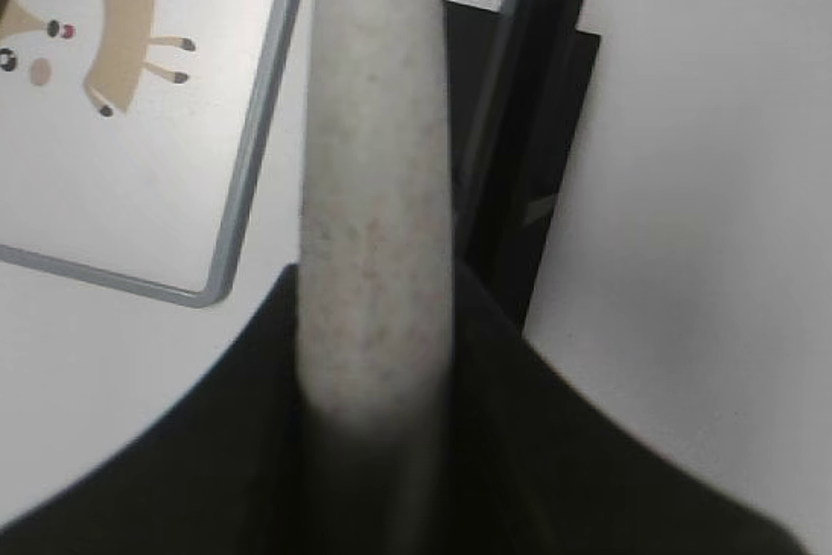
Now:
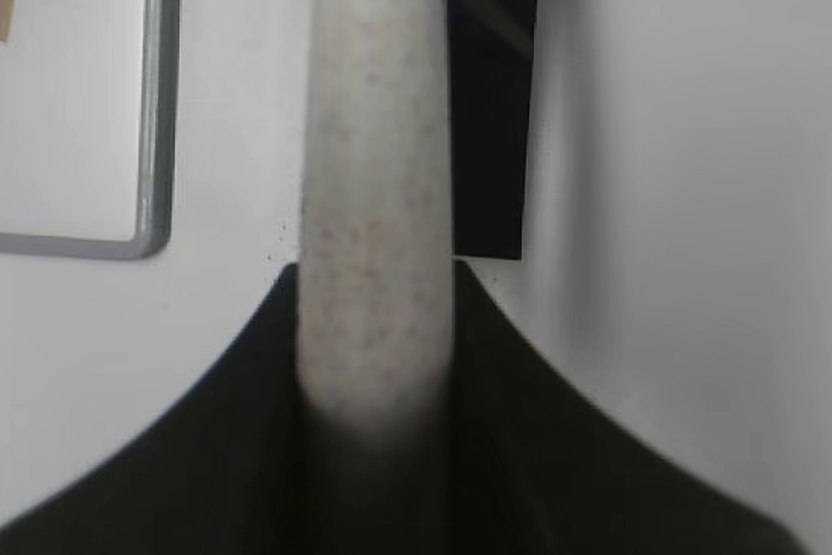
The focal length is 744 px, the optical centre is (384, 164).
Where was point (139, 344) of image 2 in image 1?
[192, 375]
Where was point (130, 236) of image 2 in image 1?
[201, 287]
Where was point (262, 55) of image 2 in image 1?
hidden
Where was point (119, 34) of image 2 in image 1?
[222, 125]
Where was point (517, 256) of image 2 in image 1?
hidden
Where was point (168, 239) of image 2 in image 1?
[231, 295]
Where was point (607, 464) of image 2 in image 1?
on the gripper
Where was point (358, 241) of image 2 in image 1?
moved
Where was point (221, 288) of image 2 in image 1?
hidden
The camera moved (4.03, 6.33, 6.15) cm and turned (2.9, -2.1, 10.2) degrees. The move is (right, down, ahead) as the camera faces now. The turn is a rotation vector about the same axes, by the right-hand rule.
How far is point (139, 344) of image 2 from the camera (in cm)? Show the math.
Match in image 1: (192, 375)
Lens distortion: small
With the camera's turn undone = (192, 375) rotated by (-2.9, 2.1, -10.2) degrees = (262, 443)
Disparity in x = 262 - 139 = 123 px
Pixels from centre = 262 - 384 = -122 px
Depth = (focal length · move right - pixels from centre · move ahead) / disparity = (744 · 4.03 - (-122) · 6.15) / 123 = (2998.32 - (-750.3)) / 123 = 3748.62 / 123 = 30.5 cm
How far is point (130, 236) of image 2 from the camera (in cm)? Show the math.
Match in image 1: (201, 287)
Lens distortion: small
With the camera's turn undone = (201, 287) rotated by (-2.9, 2.1, -10.2) degrees = (256, 353)
Disparity in x = 256 - 130 = 126 px
Pixels from centre = 256 - 384 = -128 px
Depth = (focal length · move right - pixels from centre · move ahead) / disparity = (744 · 4.03 - (-128) · 6.15) / 126 = (2998.32 - (-787.2)) / 126 = 3785.52 / 126 = 30.0 cm
